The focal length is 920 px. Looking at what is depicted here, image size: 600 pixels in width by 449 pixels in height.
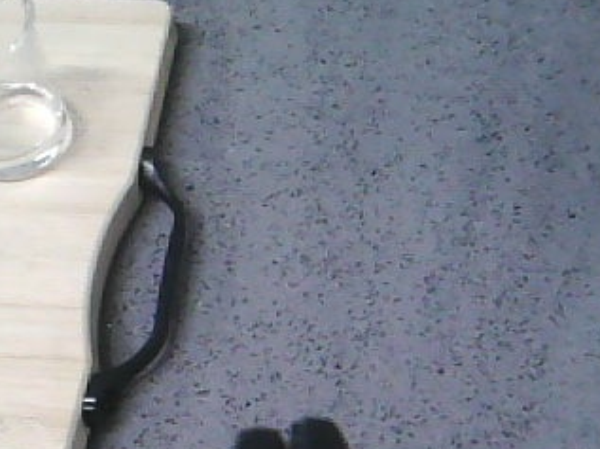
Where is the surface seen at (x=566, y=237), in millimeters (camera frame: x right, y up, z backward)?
(100, -5, -348)

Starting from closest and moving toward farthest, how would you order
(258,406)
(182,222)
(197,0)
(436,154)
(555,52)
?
(258,406) < (182,222) < (436,154) < (555,52) < (197,0)

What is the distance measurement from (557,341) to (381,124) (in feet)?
0.385

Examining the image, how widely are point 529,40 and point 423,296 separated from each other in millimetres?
141

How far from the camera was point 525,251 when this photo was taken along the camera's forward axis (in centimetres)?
34.5

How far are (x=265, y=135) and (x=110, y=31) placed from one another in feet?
0.268

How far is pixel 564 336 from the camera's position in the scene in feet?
1.062

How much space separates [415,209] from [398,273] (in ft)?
0.099

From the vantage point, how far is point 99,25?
39.9cm

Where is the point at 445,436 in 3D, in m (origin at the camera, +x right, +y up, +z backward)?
(0.048, -0.070, -0.304)

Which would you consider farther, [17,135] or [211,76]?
[211,76]

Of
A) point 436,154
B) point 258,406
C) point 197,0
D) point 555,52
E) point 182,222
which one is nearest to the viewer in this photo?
point 258,406

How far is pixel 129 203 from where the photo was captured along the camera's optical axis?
35.1cm

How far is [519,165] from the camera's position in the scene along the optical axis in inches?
14.50

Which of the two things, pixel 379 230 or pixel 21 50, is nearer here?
pixel 21 50

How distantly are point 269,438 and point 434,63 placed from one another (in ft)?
1.037

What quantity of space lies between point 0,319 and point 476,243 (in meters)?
0.173

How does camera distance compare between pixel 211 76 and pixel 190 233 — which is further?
pixel 211 76

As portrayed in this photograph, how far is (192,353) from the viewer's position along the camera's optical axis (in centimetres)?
32.5

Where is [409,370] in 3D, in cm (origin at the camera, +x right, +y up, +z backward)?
(3.8, -5.0, -31.8)

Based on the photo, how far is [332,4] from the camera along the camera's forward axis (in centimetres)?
42.8

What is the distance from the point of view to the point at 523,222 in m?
0.352

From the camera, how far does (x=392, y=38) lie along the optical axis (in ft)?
1.357
